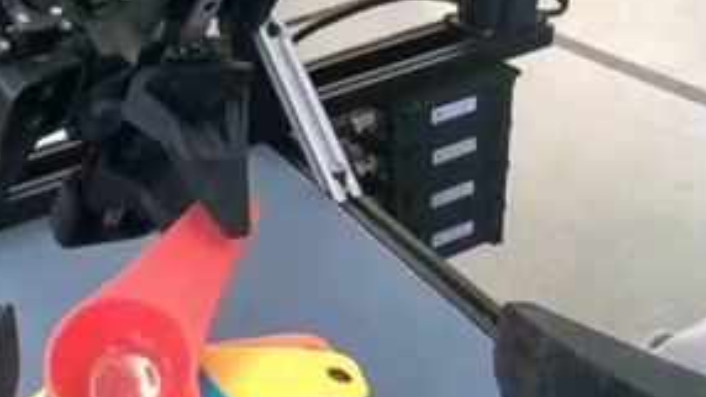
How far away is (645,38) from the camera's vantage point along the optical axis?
2720 mm

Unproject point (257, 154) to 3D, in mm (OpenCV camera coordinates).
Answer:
(-73, -34, 604)

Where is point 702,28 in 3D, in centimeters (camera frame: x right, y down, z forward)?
(106.6, -53.4, 276.6)

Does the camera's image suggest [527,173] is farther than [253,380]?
Yes

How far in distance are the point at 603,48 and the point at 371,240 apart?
2353 millimetres

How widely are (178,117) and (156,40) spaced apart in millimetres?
33

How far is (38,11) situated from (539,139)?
199.7 centimetres

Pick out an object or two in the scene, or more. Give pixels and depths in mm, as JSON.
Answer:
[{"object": "red cup", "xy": [119, 361], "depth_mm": 306}]

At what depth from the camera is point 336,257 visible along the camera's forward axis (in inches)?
19.51

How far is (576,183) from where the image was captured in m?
2.04

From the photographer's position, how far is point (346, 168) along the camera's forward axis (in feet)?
1.82

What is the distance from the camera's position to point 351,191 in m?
0.55

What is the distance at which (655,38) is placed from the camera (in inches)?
106.86

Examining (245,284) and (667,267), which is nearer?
(245,284)

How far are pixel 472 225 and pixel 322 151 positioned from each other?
0.26m

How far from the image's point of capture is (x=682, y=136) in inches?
87.17

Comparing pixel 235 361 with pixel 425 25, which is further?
pixel 425 25

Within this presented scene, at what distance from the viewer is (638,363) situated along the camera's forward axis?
9.2 centimetres
